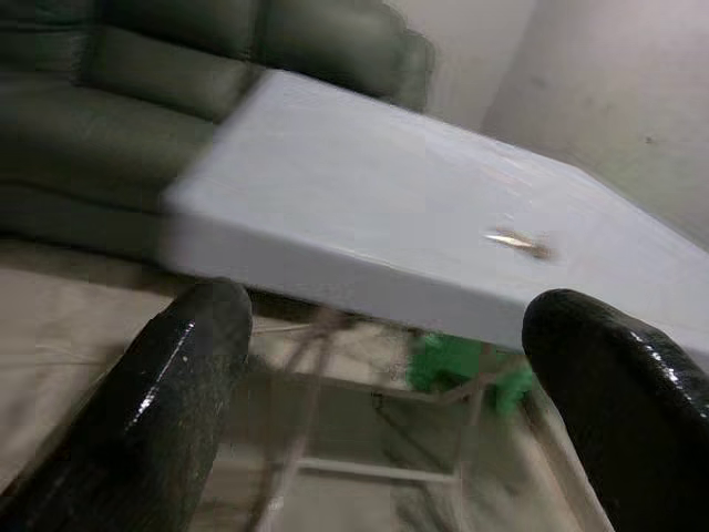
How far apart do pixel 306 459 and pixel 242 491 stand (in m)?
0.158

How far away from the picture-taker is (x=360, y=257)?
0.287m

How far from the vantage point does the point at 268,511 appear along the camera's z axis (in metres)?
0.767

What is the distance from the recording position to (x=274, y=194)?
33.4 centimetres

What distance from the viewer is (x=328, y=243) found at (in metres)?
0.291

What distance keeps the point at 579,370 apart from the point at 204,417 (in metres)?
0.067

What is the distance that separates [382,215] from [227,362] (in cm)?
29.3

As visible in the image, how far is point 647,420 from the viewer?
0.065 m

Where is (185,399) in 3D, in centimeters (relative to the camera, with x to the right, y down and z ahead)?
(-2.6, 2.0, 6.7)

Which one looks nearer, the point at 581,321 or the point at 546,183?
the point at 581,321

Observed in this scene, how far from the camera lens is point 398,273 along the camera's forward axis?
290mm

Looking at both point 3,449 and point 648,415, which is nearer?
point 648,415

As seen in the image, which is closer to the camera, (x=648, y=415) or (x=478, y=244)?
(x=648, y=415)

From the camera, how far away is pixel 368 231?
1.086ft

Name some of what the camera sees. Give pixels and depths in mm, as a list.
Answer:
- keys (515, 242): 419 mm

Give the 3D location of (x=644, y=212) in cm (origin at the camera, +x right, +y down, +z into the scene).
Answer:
(49.1, -8.9, 76.7)

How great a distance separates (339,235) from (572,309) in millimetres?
230

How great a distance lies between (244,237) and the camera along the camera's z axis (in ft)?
0.880
